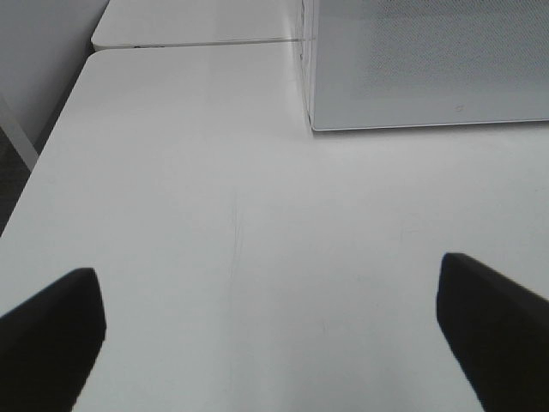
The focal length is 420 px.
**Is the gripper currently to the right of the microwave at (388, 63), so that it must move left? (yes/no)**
No.

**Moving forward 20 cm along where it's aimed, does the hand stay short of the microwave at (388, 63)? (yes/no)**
Yes.

